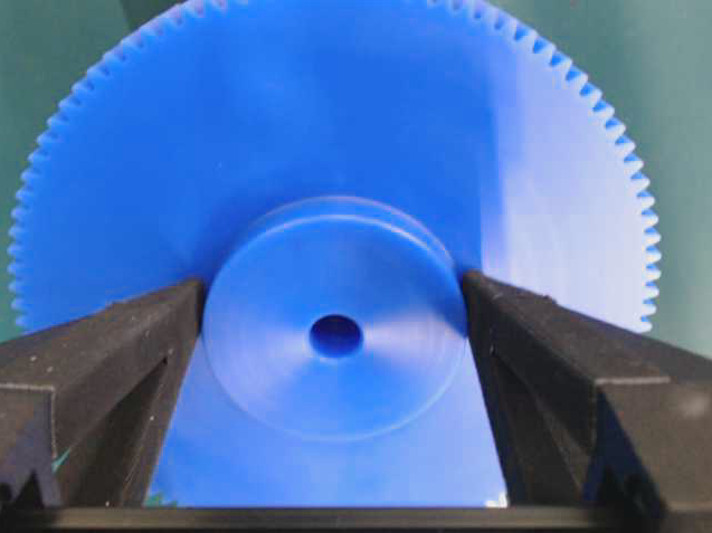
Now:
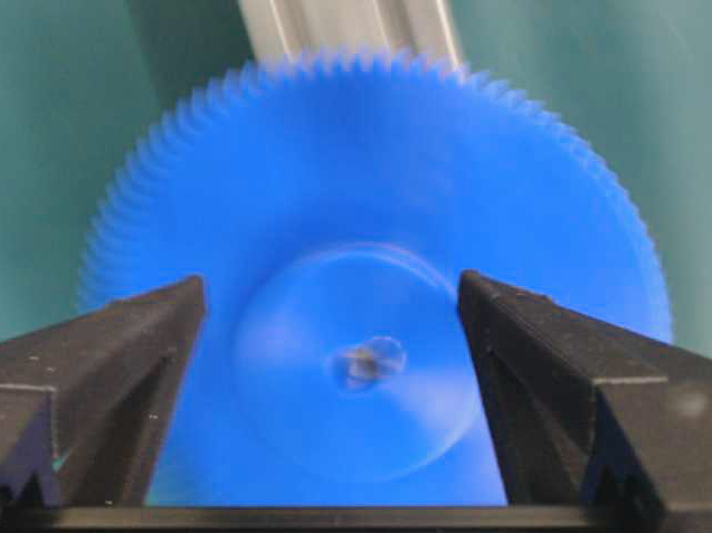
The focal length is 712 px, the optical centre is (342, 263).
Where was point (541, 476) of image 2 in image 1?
on the gripper
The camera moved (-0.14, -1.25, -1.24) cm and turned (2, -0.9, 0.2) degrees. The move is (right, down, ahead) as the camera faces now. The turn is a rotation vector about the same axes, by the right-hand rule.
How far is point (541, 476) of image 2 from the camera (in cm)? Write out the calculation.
In image 1: it moves with the camera, so can't triangulate
Estimated depth: about 11.2 cm
